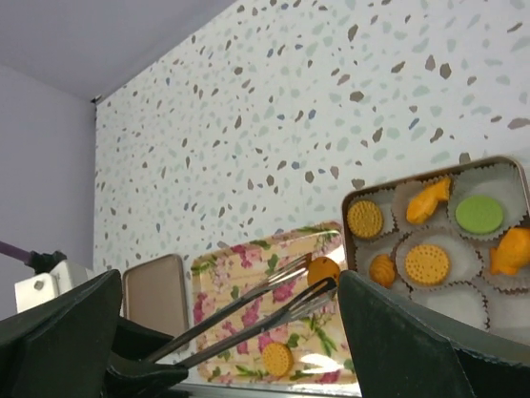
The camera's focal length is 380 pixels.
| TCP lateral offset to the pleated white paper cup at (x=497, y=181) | Right 11.2 inches |
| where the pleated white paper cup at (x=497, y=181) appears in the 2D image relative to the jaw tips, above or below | Above |
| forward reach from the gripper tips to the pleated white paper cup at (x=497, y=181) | 8.5 inches |
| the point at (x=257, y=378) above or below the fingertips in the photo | Below |
